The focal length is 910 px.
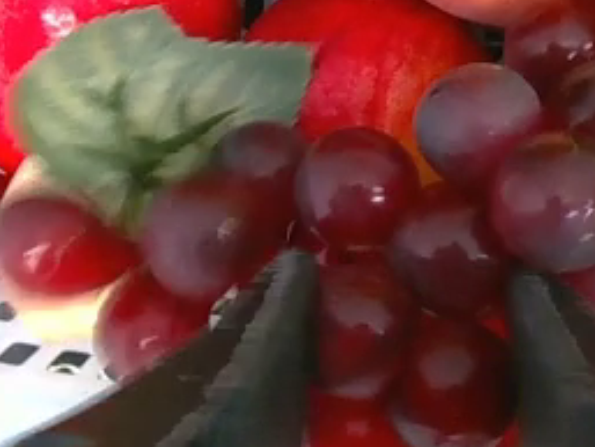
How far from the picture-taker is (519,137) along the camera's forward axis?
5.07 inches

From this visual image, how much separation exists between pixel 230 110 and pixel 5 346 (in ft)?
0.22

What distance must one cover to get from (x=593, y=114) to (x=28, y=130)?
8.7cm

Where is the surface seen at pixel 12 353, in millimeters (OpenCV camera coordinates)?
(-53, 24, 181)

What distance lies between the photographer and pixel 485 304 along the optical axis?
0.429 ft

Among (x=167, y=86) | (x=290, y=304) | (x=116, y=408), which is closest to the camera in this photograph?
(x=116, y=408)

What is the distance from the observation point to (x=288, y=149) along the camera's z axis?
0.477 ft

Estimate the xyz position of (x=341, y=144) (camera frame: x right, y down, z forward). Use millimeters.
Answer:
(7, -12, 138)

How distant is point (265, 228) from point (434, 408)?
0.123ft

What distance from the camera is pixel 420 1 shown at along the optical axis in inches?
7.13

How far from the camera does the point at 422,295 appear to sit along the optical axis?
0.13m

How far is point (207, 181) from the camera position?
142 millimetres

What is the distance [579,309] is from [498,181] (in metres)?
0.02

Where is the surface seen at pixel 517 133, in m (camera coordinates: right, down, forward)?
(0.032, -0.013, 0.129)

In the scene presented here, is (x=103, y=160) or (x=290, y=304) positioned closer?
(x=290, y=304)

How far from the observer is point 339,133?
0.14 m

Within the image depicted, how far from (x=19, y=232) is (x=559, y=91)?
0.293 feet

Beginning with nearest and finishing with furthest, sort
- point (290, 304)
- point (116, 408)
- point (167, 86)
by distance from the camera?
point (116, 408), point (290, 304), point (167, 86)

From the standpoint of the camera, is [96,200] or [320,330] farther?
[96,200]

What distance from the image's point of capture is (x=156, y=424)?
0.09 m

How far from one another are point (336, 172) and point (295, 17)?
62mm

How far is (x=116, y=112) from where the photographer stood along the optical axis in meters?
0.15

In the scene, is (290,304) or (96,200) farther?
(96,200)
